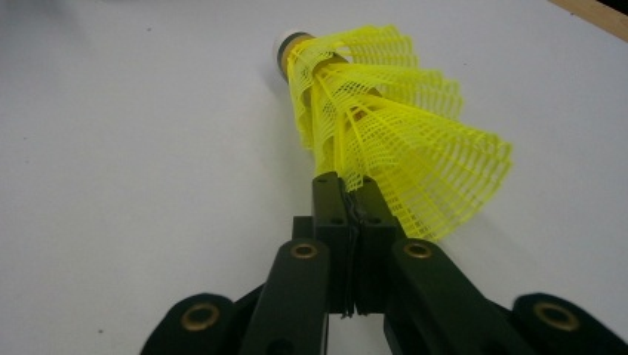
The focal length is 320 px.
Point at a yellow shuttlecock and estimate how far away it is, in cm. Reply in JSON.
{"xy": [378, 107], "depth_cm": 9.9}
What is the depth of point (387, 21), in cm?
23.7
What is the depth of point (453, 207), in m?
0.136
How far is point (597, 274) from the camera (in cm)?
13.4
